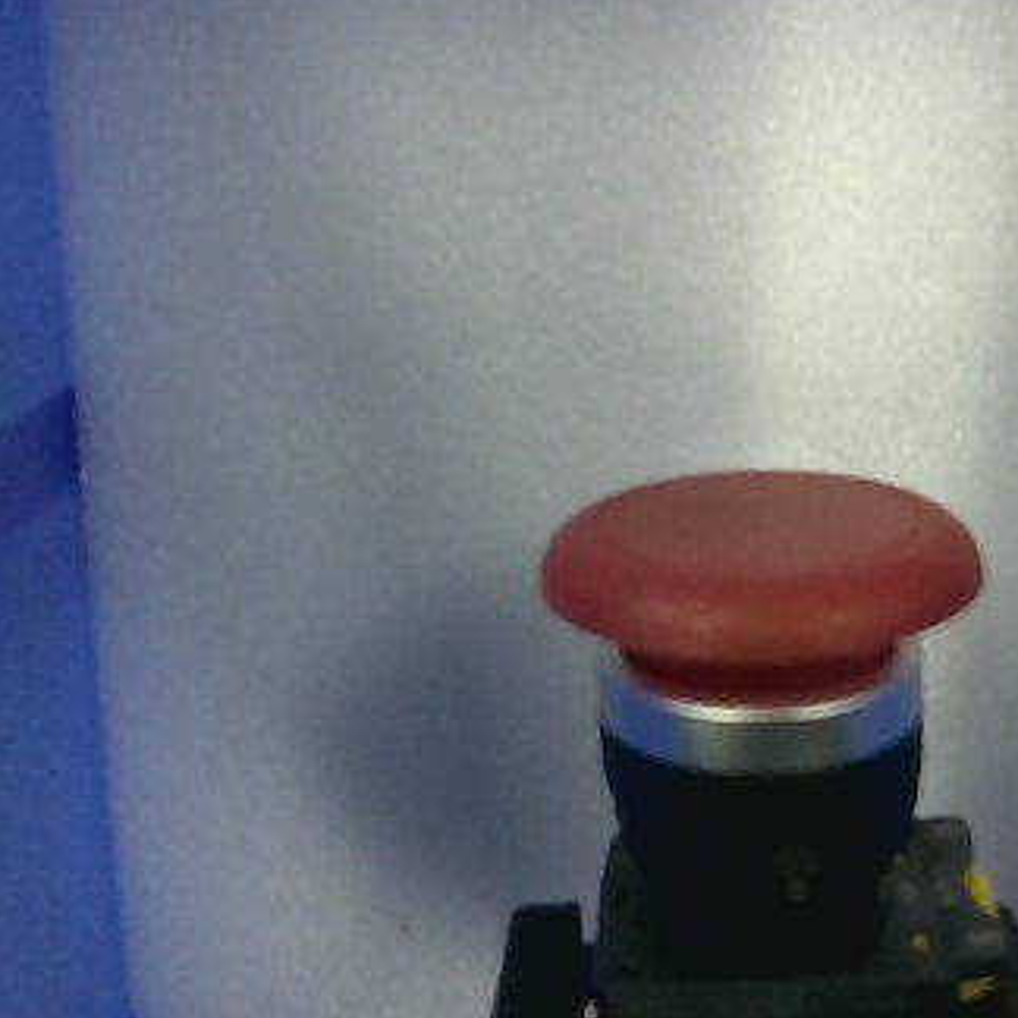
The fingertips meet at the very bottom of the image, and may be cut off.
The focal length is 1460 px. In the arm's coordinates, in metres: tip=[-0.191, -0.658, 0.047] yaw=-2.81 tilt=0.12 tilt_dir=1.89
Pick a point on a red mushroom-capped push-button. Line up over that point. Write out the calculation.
Red mushroom-capped push-button: at (743, 585)
Where the gripper would land: (761, 994)
Offset right in the picture ≈ -0.003 m
Offset up in the picture ≈ 0.053 m
Picture right, in the arm's axes = (cos(yaw), sin(yaw)) = (cos(-2.81), sin(-2.81)) = (-0.946, -0.326)
Picture up, in the arm's axes = (-sin(yaw), cos(yaw)) = (0.326, -0.946)
Move = offset right × picture right + offset up × picture up = -0.003 × (-0.946, -0.326) + 0.053 × (0.326, -0.946) = (0.020, -0.049) m
Goal = tip + move = (-0.191, -0.658) + (0.020, -0.049) = (-0.171, -0.707) m
Length of the move = √(0.020² + (-0.049)²) = 0.053 m
Lined up already (within 0.02 m)? 0.053 ≥ 0.02, so no
